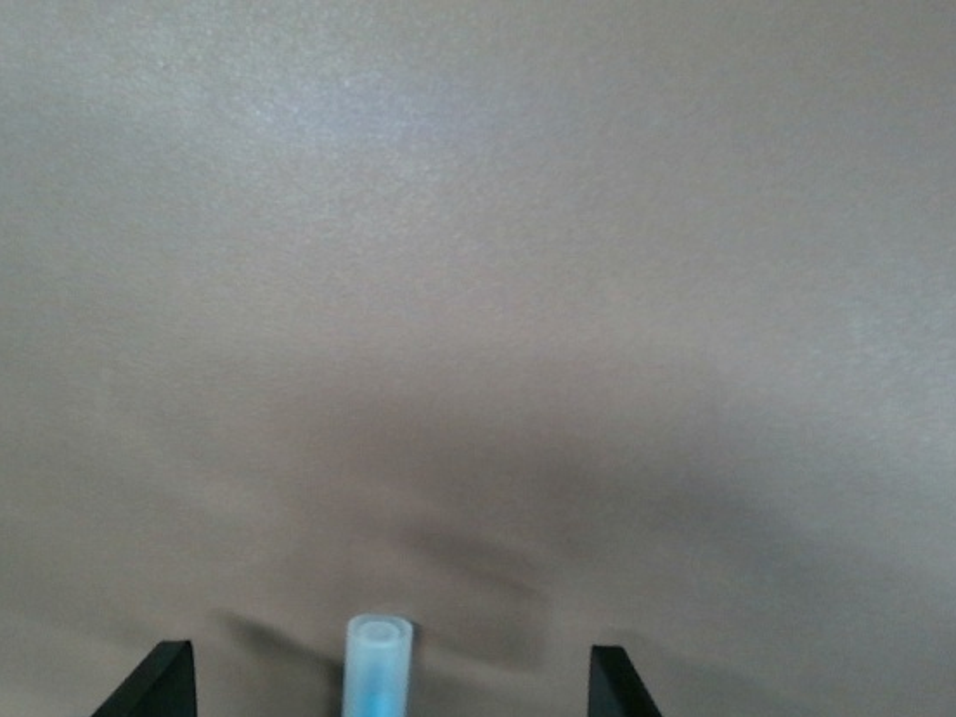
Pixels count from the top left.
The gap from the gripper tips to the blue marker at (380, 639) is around 0.8 cm.
